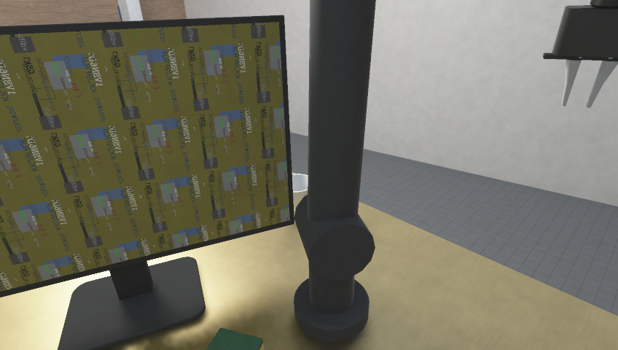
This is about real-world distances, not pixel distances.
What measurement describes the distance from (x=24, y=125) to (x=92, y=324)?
0.33 metres

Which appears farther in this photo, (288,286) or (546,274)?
(546,274)

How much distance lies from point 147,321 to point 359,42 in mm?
536

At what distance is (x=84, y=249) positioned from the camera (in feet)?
1.80

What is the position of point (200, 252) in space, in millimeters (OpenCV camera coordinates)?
(-230, 165, 749)

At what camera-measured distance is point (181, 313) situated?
59.0cm

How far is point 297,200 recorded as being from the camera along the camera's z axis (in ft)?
2.61

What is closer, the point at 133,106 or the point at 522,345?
the point at 133,106

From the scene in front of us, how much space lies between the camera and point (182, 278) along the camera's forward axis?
66.5 cm

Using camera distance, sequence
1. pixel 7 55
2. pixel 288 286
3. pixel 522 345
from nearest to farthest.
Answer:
pixel 7 55 → pixel 522 345 → pixel 288 286

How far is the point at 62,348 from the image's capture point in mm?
536

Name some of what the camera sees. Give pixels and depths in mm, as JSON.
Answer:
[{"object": "monitor", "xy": [138, 161], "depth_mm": 527}]

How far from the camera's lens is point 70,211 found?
1.701 ft

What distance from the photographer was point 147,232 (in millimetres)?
578

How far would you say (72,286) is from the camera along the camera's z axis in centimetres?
66.7

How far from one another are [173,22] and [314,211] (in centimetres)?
31.6

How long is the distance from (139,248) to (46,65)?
29.8cm

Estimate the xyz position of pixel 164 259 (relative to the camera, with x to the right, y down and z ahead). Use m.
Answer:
(-0.299, 0.176, 0.731)
